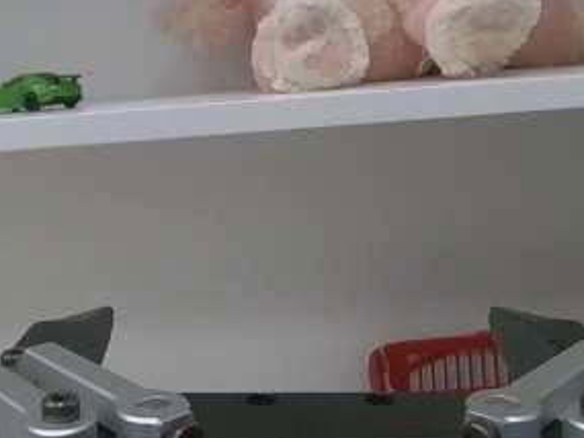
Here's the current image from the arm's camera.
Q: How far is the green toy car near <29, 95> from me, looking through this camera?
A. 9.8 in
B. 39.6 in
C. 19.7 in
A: C. 19.7 in
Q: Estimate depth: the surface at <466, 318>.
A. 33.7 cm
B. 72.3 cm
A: B. 72.3 cm
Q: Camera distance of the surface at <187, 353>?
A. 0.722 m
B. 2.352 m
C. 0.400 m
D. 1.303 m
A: A. 0.722 m
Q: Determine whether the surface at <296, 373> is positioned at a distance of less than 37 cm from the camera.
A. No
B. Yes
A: A. No
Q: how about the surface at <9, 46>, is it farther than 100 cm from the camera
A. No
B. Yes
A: A. No
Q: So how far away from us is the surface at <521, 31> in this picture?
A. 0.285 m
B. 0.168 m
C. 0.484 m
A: C. 0.484 m
